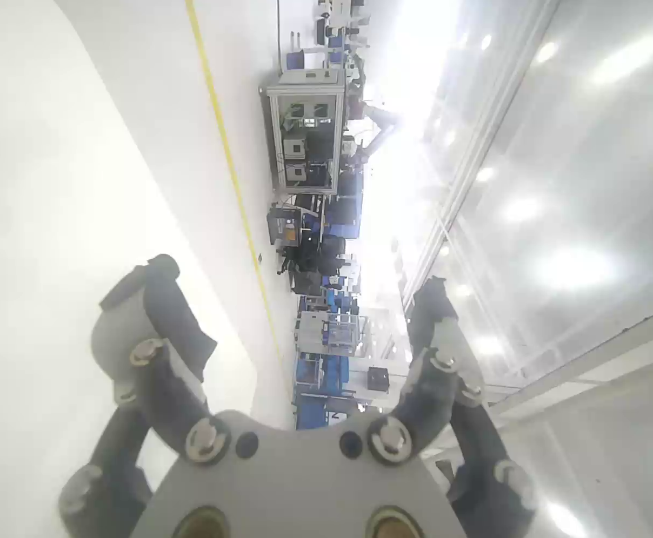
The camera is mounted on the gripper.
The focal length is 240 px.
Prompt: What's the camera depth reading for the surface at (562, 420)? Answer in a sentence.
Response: It's about 15.2 ft away.

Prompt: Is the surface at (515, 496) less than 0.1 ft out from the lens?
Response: no

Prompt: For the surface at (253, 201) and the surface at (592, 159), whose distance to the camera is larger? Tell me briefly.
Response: the surface at (592, 159)

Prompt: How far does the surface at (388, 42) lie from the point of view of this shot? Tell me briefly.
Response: About 18.4 ft.

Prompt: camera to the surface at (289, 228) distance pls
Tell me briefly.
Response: Around 11.1 ft.

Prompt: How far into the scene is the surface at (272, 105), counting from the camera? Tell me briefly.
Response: Roughly 8.7 ft.

